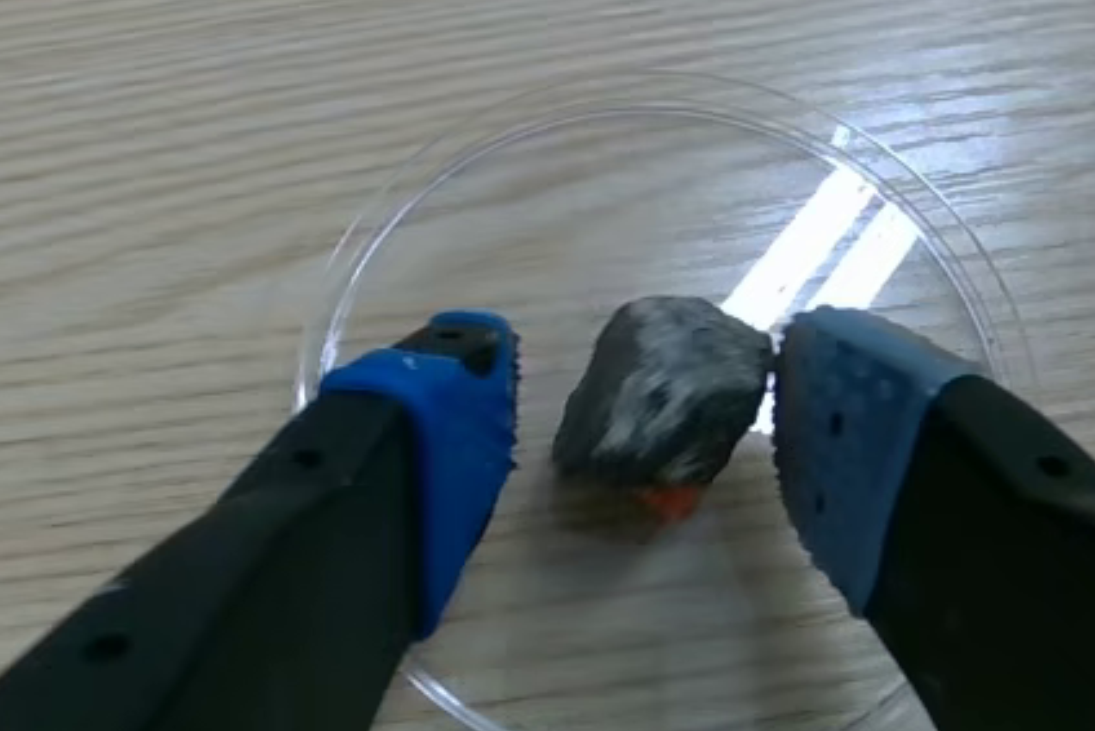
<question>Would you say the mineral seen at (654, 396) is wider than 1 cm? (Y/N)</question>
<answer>Y</answer>
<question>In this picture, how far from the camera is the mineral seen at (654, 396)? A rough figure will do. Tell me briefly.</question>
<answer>It's roughly 12 cm from the lens.</answer>
